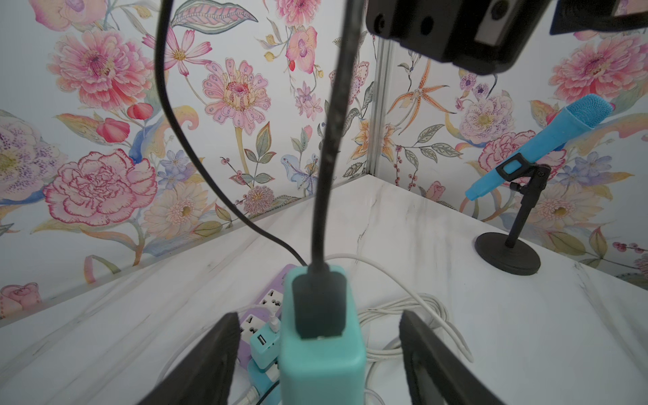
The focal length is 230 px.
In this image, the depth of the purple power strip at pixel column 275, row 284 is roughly four hundred twelve millimetres.
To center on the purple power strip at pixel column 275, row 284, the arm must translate left.
